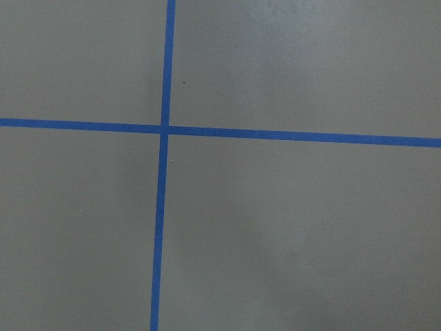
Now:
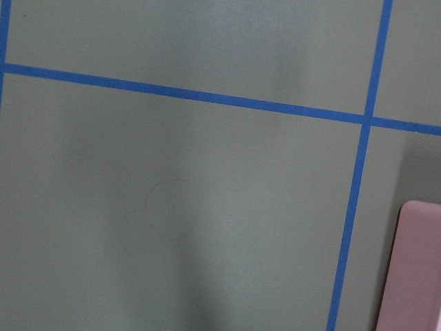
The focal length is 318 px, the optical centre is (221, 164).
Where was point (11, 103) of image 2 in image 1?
[176, 160]
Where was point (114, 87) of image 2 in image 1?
[267, 138]
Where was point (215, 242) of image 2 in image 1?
[373, 277]
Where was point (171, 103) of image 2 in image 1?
[322, 148]
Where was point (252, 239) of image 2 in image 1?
[411, 272]
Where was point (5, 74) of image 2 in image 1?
[169, 135]
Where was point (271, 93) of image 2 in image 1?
[420, 129]
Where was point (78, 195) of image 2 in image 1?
[240, 239]
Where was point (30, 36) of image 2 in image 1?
[189, 100]
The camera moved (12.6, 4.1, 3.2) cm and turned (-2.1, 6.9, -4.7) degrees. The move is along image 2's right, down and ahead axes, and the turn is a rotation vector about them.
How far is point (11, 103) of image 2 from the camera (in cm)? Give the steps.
In image 1: (176, 160)
Lens distortion: small
Without the rotation = (176, 160) rotated by (2.1, -6.9, 4.7) degrees = (137, 143)
Shift in x = 137 - 11 = 126 px
Pixels from centre = 137 - 221 = -84 px
Depth = (focal length * move right - pixels from centre * move ahead) / shift = (318 * 12.6 - (-84) * 3.2) / 126 = (4006.8 - (-268.8)) / 126 = 4275.6 / 126 = 33.9 cm
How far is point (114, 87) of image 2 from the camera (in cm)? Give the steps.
In image 1: (267, 138)
Lens distortion: small
Without the rotation = (267, 138) rotated by (2.1, -6.9, 4.7) degrees = (231, 129)
Shift in x = 231 - 114 = 117 px
Pixels from centre = 231 - 221 = 10 px
Depth = (focal length * move right - pixels from centre * move ahead) / shift = (318 * 12.6 - 10 * 3.2) / 117 = (4006.8 - 32) / 117 = 3974.8 / 117 = 34.0 cm
